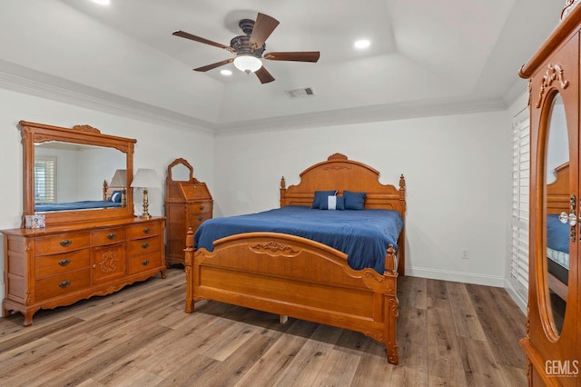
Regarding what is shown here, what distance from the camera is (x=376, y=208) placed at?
4363mm

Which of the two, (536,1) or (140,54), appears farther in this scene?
(140,54)

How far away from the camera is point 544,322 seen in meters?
1.12

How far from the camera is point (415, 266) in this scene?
4.17 meters

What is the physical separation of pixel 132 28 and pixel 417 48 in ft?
9.42

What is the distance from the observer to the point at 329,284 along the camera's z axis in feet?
7.62

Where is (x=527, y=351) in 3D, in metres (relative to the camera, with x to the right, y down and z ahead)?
(1.03, 0.68, 1.25)

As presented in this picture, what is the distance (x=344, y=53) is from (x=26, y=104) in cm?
353

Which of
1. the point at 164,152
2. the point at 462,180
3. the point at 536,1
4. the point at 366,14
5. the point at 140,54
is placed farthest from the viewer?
the point at 164,152

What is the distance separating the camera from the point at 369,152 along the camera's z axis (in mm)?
4480

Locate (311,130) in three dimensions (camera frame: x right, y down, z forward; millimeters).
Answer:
(362, -1071, 4883)

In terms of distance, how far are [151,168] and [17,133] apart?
1.65 meters

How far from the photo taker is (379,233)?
2.25 meters

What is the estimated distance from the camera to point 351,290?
2.25 meters

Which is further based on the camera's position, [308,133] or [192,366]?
[308,133]

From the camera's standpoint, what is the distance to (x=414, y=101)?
386cm

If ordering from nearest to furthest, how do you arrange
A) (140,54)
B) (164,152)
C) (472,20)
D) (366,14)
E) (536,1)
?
(536,1), (472,20), (366,14), (140,54), (164,152)

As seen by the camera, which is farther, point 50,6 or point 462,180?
point 462,180

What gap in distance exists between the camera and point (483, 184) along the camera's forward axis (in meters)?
3.83

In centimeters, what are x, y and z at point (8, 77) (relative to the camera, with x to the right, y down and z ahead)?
(-283, -116, 289)

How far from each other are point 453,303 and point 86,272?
402cm

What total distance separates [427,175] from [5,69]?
5.00 meters

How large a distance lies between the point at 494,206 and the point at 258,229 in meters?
3.18
